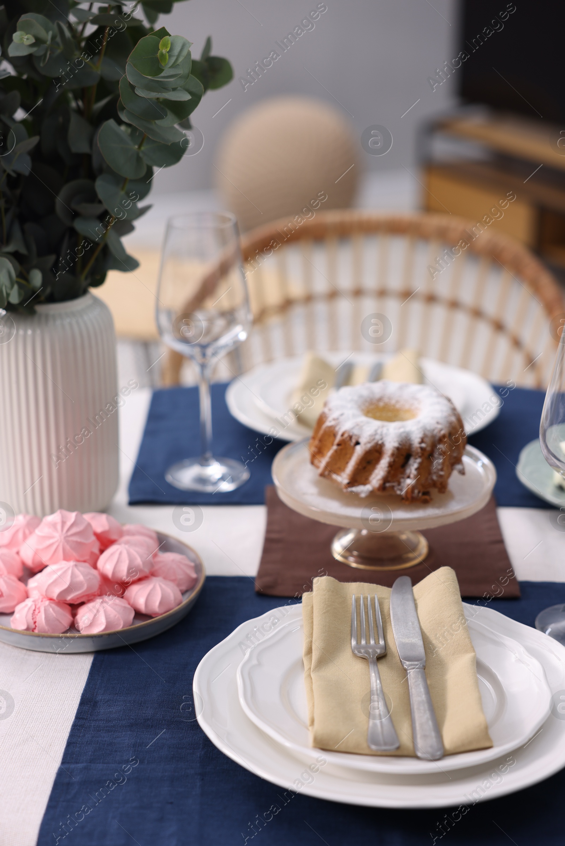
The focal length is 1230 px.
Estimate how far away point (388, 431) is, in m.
0.99
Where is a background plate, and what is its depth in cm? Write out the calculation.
Position in the image: (284, 376)
Edges: (225, 394), (492, 389)
Size in pixels = sqrt((492 - 225)^2 + (394 - 389)^2) = 267 px
True size ≈ 27.4 cm
Distance = focal length * true size / size in pixels = 1230 * 27.4 / 267 = 126.2 cm
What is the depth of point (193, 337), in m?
1.11
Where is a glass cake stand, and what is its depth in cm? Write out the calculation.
Position in the image: (379, 512)
Edges: (285, 504), (485, 504)
Size in pixels = 485 - 285 = 200 px
True size ≈ 16.2 cm
Distance = focal length * true size / size in pixels = 1230 * 16.2 / 200 = 99.6 cm
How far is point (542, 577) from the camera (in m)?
0.99
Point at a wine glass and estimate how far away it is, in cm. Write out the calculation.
Position in the image: (204, 326)
Edges: (199, 214), (207, 491)
Size in pixels = sqrt((207 - 199)^2 + (491 - 214)^2) = 277 px
True size ≈ 25.3 cm
Distance = focal length * true size / size in pixels = 1230 * 25.3 / 277 = 112.3 cm
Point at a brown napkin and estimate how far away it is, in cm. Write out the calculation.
Position in the image: (445, 547)
Edges: (262, 552), (509, 560)
Size in pixels = sqrt((509 - 262)^2 + (560 - 552)^2) = 247 px
True size ≈ 20.3 cm
Distance = focal length * true size / size in pixels = 1230 * 20.3 / 247 = 101.1 cm
